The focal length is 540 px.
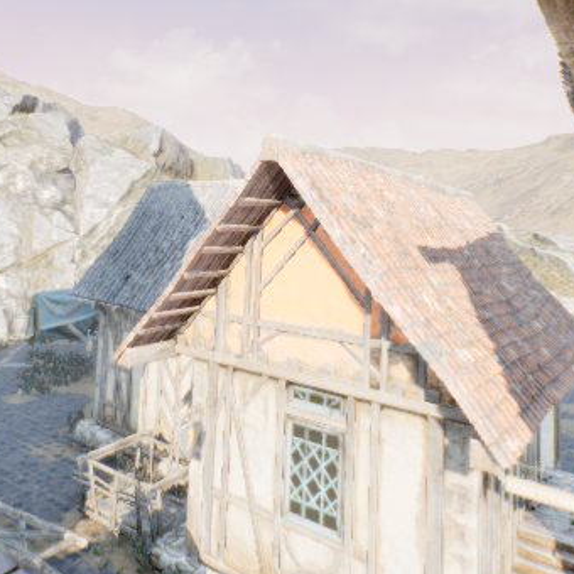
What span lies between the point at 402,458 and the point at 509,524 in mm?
2001

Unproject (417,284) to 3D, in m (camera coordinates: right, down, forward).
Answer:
(1.49, -0.09, 6.70)

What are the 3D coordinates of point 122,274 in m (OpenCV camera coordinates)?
(-3.99, -0.34, 12.73)

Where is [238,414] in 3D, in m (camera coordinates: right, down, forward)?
(-0.75, 1.75, 8.19)

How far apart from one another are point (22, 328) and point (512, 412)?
3135 cm

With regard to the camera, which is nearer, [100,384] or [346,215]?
[346,215]

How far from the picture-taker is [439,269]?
8019 millimetres

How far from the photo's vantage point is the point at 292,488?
7.81m

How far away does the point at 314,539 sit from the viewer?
301 inches

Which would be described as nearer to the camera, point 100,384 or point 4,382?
point 100,384

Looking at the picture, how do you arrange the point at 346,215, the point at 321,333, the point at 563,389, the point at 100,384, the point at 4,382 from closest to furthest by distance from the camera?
the point at 346,215 → the point at 321,333 → the point at 563,389 → the point at 100,384 → the point at 4,382

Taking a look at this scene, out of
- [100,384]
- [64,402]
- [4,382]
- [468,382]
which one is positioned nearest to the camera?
[468,382]

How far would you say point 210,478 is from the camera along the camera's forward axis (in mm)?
8492

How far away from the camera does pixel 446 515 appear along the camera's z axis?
6788mm

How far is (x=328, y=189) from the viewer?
649 cm

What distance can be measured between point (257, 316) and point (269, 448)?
1.80m

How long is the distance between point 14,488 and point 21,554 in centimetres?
266

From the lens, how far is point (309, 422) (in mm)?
7596

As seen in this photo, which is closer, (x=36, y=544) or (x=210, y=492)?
(x=210, y=492)

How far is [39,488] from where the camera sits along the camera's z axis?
432 inches

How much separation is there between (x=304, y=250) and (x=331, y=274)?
1.59 ft

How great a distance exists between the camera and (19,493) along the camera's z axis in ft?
35.1

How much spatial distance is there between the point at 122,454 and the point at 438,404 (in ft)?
27.6
